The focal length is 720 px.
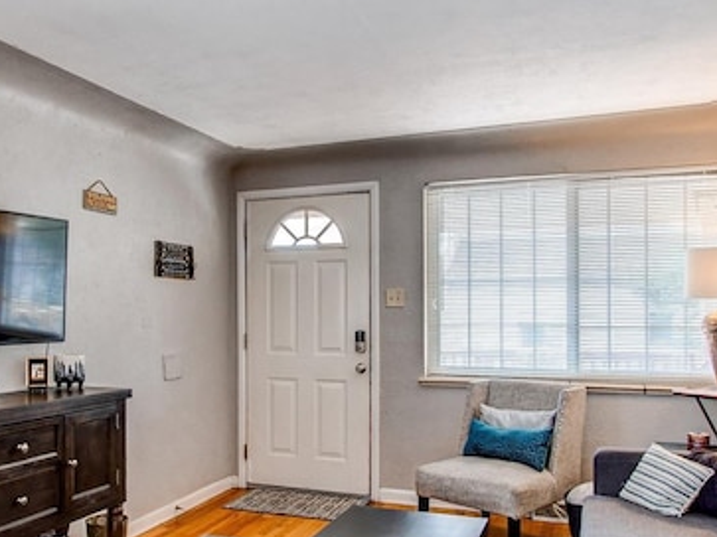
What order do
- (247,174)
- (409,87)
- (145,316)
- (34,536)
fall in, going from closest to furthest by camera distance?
(34,536)
(409,87)
(145,316)
(247,174)

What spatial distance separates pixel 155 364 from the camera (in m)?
4.17

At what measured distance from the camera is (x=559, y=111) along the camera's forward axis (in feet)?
12.6

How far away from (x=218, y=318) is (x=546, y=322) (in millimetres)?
2135

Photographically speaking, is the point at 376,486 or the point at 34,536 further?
the point at 376,486

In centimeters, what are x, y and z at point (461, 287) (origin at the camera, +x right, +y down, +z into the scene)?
(64, 12, 466)

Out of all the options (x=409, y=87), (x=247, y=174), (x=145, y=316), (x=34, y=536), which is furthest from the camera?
(x=247, y=174)

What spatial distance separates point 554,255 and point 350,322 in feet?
4.41

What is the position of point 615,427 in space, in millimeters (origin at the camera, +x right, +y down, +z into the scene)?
(1456, 914, 4266)

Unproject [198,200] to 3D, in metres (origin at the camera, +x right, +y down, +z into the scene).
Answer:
(-1.06, -0.45, 4.70)

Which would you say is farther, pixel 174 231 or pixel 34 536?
pixel 174 231

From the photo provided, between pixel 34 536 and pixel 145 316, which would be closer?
pixel 34 536

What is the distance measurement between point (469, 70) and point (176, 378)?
2.51 metres

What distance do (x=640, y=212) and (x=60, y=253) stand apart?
10.5 feet

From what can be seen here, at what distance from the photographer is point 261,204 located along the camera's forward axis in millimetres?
5055

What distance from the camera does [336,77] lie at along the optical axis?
3.20 meters

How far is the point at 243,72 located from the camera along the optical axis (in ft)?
10.1

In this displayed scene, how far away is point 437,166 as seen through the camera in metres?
4.71

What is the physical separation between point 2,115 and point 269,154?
6.54 feet

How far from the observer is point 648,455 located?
10.3 feet

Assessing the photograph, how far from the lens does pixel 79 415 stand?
9.79ft

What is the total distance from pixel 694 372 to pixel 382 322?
182 cm

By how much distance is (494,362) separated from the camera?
4579mm
